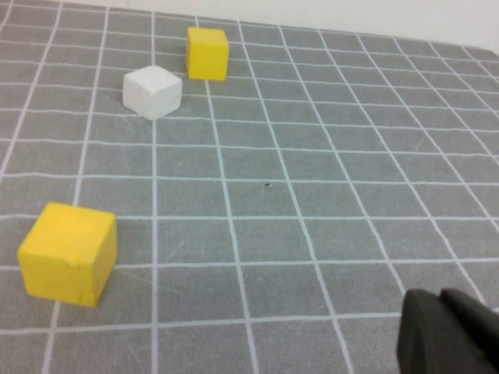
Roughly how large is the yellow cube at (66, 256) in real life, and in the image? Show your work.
Real size ≈ 4.6 cm
Edges: (58, 300), (76, 207)
Apparent size = √((76 − 58)² + (300 − 207)²) = 95 px
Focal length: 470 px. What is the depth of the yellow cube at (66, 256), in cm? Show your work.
Distance from the camera = focal length × real size / apparent size = 470 × 4.6 / 95 = 22.8 cm
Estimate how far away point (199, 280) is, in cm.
26.0
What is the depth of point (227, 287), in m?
0.259
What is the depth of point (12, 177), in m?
0.297
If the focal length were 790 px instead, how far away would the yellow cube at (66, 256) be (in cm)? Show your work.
Distance from the camera = focal length × real size / apparent size = 790 × 4.6 / 95 = 38.3 cm
